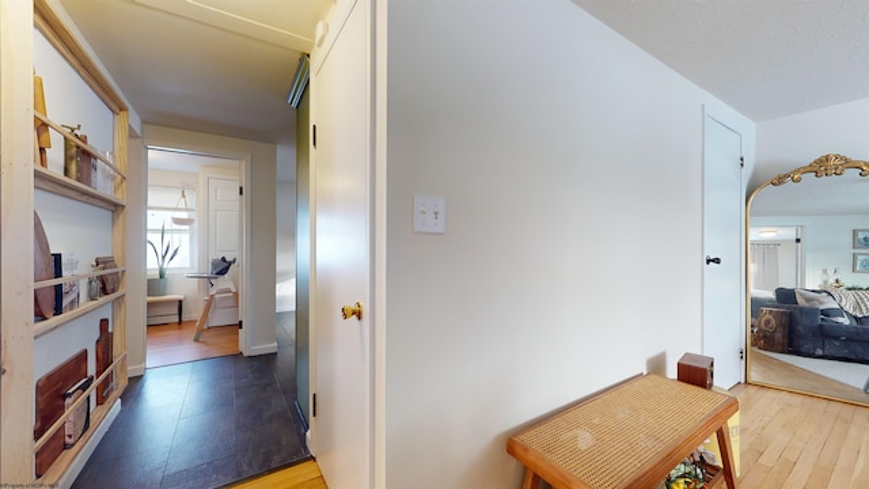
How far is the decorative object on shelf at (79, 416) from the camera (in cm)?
163.2
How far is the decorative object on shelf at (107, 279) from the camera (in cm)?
206.8
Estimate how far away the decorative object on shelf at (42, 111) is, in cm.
128.6
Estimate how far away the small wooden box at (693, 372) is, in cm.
166.7
